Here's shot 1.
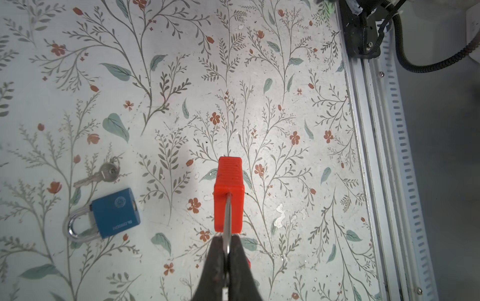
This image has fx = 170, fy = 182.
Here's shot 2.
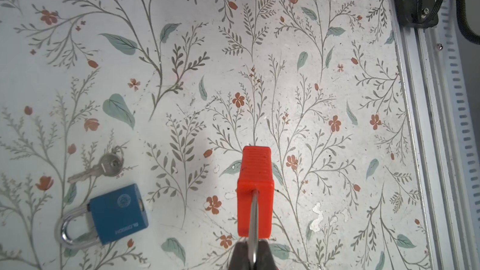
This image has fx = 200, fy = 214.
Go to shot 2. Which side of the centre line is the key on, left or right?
left
